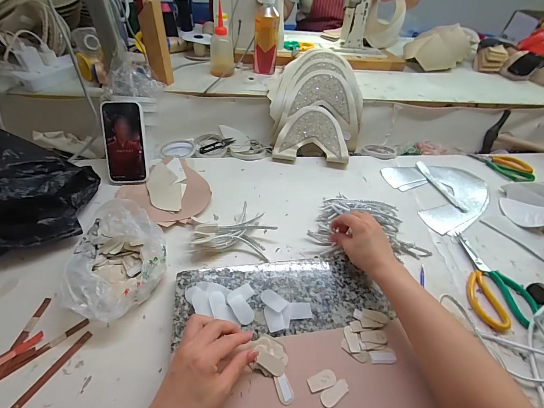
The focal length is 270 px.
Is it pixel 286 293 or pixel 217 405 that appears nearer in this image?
pixel 217 405

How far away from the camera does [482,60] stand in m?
0.924

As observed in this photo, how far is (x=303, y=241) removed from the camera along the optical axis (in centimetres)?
53.9

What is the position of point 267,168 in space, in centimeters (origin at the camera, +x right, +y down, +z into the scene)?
(-1.1, -8.6, 66.8)

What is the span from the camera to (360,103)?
72.8cm

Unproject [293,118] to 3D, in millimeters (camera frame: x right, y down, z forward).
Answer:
(55, -216, 692)

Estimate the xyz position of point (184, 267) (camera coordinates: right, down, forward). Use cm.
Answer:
(-15.4, 11.1, 48.4)

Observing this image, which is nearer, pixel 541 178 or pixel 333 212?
pixel 333 212

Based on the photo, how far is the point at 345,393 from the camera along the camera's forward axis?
353mm

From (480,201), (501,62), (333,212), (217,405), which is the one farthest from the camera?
(501,62)

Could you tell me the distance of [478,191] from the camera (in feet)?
2.169

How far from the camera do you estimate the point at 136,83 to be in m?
0.575

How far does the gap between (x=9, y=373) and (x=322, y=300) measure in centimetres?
43.9

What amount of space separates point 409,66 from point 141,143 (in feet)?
2.838

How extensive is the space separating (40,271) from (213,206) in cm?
30.6

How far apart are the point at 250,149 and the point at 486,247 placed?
57.8 centimetres

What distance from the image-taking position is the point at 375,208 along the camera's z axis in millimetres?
570

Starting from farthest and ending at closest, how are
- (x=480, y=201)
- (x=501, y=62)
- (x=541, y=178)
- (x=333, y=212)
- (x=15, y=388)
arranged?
(x=501, y=62) > (x=541, y=178) > (x=480, y=201) > (x=333, y=212) > (x=15, y=388)

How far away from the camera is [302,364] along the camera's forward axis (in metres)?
0.370

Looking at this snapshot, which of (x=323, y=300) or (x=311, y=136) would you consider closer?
(x=323, y=300)

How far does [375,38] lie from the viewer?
3.072 ft

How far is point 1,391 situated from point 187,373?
26.8 centimetres

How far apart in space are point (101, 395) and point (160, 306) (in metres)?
0.125
